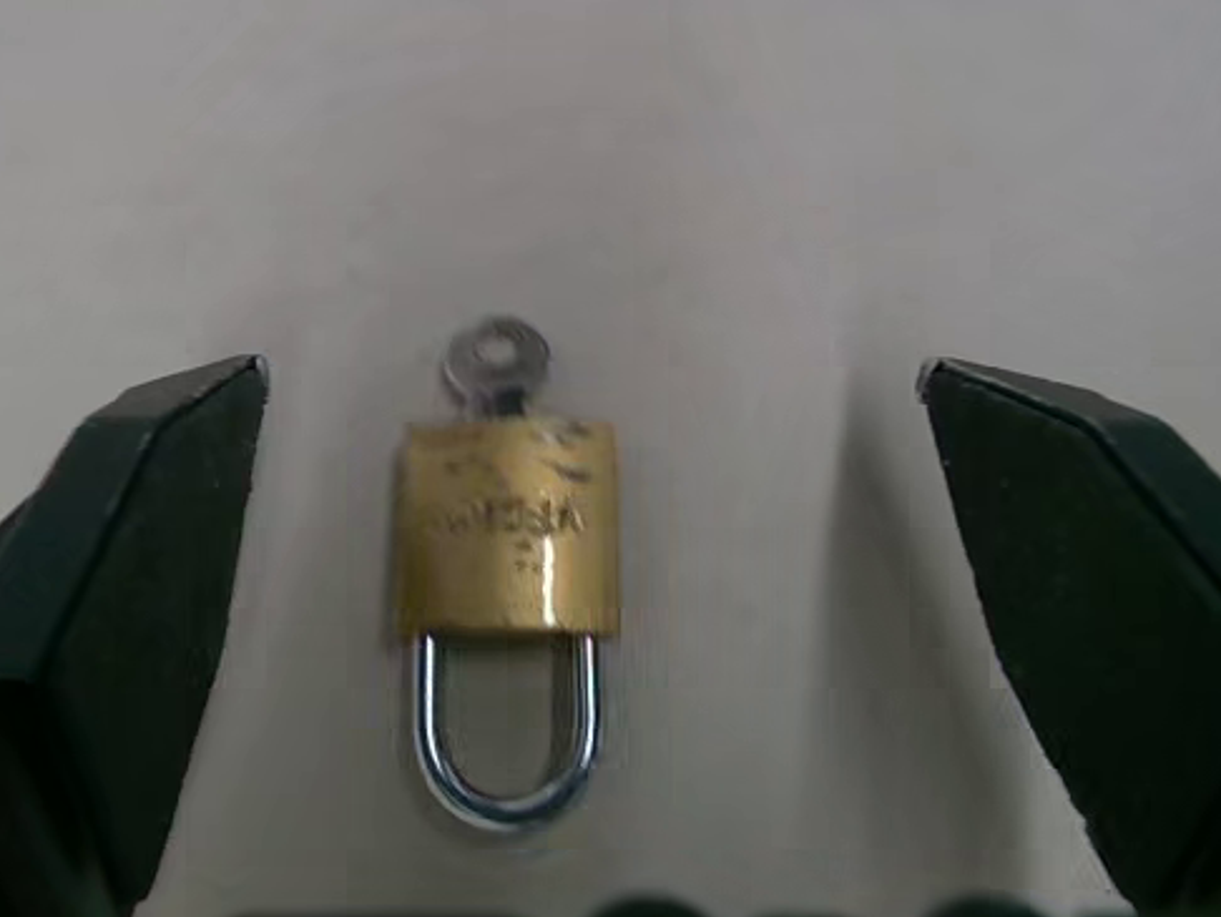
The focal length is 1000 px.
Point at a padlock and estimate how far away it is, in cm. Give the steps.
Location: (503, 491)
Edges: (508, 320), (508, 830)
Size in pixels = 830 - 320 = 510 px
True size ≈ 5.4 cm
Depth = focal length · true size / size in pixels = 1000 · 5.4 / 510 = 10.6 cm
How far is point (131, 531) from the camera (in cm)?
6.8
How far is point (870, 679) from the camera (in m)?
0.10
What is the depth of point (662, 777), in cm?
9.5
